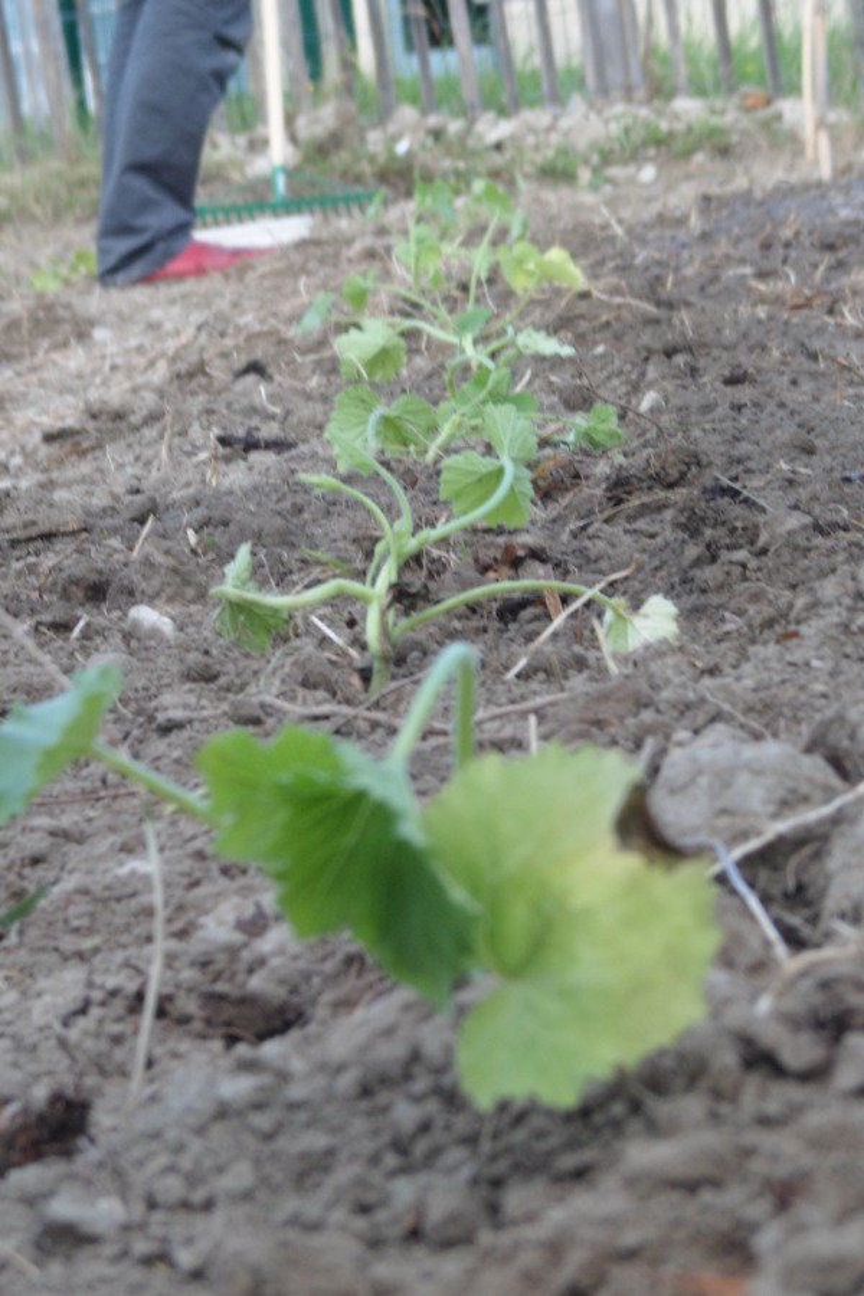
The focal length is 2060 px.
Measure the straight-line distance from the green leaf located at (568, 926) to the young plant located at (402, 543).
38.5 cm
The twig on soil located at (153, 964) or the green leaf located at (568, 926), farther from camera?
The twig on soil
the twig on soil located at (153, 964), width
0.4 cm
